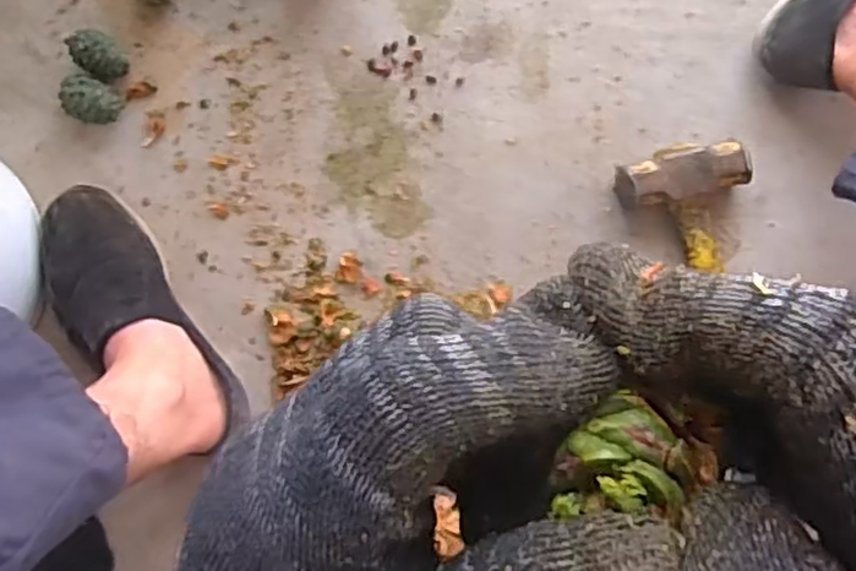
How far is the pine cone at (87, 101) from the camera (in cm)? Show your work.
Edge pixels: (60, 84), (121, 111)
Real size ≈ 5.8 cm
Size in pixels = √((121 − 60)² + (111 − 84)²) = 67 px
Focal length ≈ 770 px
Depth = focal length × real size / size in pixels = 770 × 5.8 / 67 = 66.7 cm
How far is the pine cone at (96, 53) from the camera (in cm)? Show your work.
Edge pixels: (77, 30), (116, 81)
Real size ≈ 5.6 cm
Size in pixels = √((116 − 77)² + (81 − 30)²) = 64 px
Depth = focal length × real size / size in pixels = 770 × 5.6 / 64 = 67.4 cm
